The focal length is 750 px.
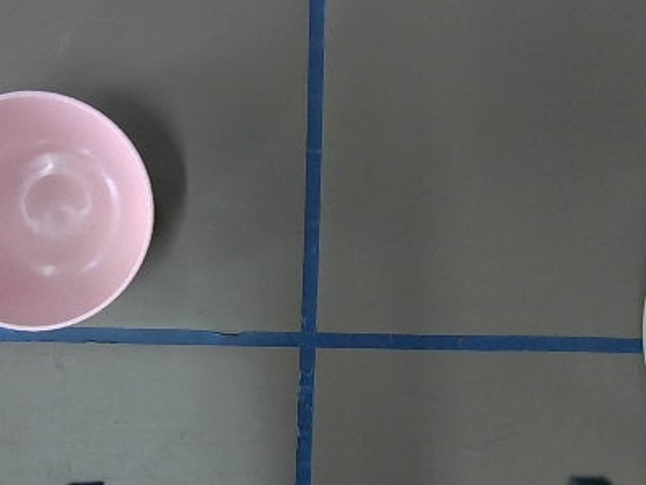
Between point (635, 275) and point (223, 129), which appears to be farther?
point (635, 275)

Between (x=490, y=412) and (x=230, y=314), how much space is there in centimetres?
18.2

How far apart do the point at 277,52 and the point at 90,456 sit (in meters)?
0.286

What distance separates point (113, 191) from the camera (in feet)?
1.505

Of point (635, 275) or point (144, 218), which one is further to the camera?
point (635, 275)

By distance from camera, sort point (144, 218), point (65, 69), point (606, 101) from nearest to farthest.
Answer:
point (144, 218)
point (65, 69)
point (606, 101)

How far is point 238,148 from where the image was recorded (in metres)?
0.477

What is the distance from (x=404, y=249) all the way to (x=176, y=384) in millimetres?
171

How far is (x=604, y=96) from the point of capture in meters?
0.497

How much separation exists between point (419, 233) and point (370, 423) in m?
0.128

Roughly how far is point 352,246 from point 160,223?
0.124 metres

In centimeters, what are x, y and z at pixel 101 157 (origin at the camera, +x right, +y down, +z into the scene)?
(-13.4, -5.2, 44.6)

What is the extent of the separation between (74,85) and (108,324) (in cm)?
15.4

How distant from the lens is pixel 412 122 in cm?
48.7

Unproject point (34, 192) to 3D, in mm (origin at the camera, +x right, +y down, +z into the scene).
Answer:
(-180, -31, 460)

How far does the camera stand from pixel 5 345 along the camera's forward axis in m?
0.471

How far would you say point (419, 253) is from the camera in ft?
1.616

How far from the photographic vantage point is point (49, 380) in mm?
475

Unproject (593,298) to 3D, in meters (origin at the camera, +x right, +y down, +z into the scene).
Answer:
(0.176, 0.037, 0.505)

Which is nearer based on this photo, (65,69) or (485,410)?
(65,69)

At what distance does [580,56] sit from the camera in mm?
494

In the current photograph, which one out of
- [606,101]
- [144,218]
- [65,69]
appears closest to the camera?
[144,218]

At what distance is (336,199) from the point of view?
485 millimetres
